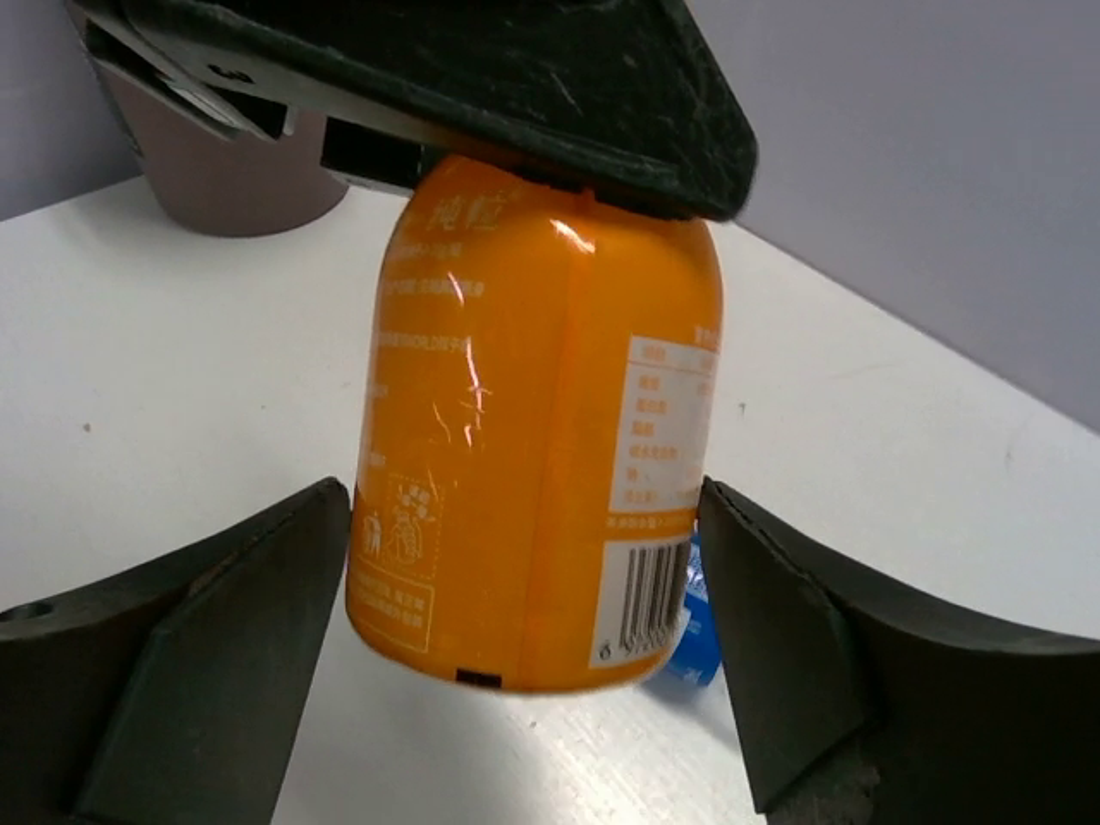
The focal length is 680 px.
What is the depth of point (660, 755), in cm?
30.5
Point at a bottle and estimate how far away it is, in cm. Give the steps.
Location: (547, 318)
Opposite edges: (499, 687), (564, 191)
Size in the image = sqrt((564 - 499)**2 + (687 - 191)**2) = 500 px
Physical size ~ 7.7 cm
Distance = focal length * physical size / size in the image = 680 * 7.7 / 500 = 10.5 cm
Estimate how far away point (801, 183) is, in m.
0.512
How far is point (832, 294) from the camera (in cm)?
52.2
